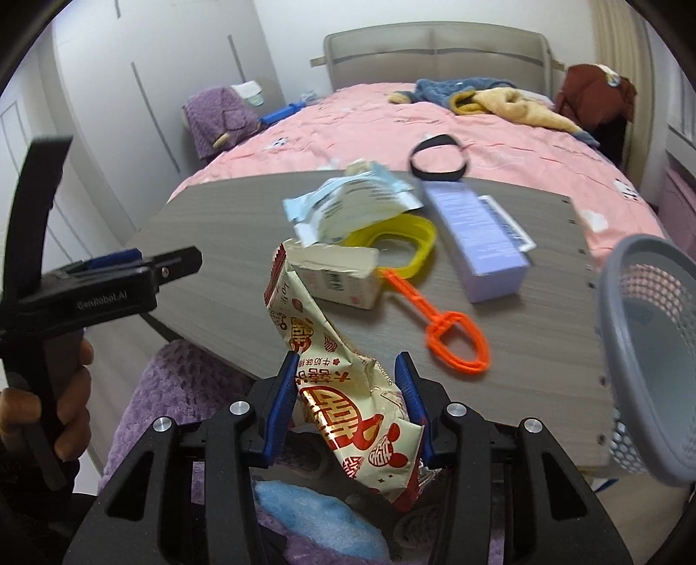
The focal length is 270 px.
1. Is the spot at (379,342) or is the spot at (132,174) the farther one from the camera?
the spot at (132,174)
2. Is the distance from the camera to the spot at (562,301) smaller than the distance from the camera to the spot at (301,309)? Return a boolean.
false
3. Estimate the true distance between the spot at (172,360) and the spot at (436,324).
16.1in
